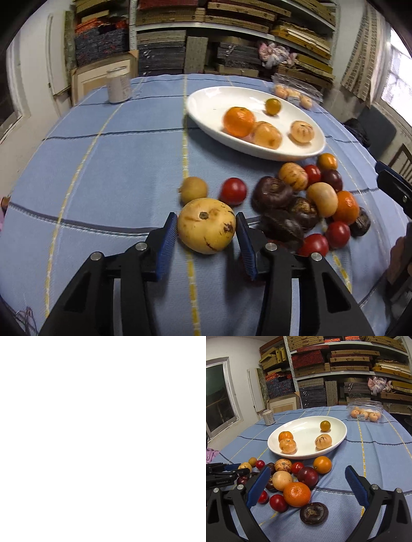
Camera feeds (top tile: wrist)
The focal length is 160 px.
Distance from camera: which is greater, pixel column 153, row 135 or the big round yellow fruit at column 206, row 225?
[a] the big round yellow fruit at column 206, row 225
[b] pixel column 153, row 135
[b] pixel column 153, row 135
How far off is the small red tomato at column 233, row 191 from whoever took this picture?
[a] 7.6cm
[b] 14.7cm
[b] 14.7cm
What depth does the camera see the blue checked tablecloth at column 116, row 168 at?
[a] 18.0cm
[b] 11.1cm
[a] 18.0cm
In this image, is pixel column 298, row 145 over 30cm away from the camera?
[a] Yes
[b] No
[b] No
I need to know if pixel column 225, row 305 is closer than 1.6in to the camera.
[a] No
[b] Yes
[a] No
